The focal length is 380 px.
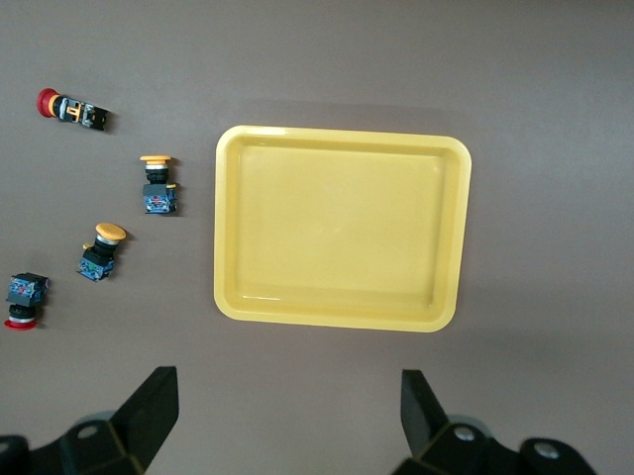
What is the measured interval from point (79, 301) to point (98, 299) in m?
0.030

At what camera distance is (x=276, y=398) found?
0.579 metres

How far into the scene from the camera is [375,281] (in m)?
0.547

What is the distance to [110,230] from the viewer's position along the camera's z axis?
0.532 meters

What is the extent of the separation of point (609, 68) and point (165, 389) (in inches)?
24.44

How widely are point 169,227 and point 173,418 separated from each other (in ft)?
1.448

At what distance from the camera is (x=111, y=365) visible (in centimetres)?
58.5

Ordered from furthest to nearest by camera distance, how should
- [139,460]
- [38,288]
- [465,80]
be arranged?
[38,288] > [465,80] > [139,460]

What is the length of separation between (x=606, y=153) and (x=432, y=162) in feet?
0.759

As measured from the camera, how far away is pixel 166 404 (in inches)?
5.51

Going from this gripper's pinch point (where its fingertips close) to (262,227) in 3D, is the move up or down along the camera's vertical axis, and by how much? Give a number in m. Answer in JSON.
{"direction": "up", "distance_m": 0.077}

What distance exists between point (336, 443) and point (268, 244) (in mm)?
325

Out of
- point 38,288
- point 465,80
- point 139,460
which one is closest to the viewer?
point 139,460

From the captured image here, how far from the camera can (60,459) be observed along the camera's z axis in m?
0.097

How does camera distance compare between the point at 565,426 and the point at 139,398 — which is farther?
the point at 565,426

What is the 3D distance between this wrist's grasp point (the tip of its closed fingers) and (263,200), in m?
0.393

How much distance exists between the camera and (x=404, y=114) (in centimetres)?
51.0

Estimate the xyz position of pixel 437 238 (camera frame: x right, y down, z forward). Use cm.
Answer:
(16.4, 0.0, 53.4)

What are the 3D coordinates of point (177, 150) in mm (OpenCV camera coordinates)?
(-197, -123, 531)

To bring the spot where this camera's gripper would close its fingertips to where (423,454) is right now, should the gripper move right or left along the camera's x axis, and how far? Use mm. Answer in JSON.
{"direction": "right", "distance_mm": 37}

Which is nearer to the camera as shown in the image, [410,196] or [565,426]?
[410,196]

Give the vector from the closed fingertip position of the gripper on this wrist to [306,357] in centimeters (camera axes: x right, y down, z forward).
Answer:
(-0.8, 11.6, 40.3)

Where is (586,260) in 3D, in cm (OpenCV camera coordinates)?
(37.2, 3.0, 52.9)

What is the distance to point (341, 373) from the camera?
1.865ft

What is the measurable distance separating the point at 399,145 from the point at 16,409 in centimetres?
71.0

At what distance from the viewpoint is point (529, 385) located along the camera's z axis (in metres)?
0.559

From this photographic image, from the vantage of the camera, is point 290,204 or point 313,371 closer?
point 290,204
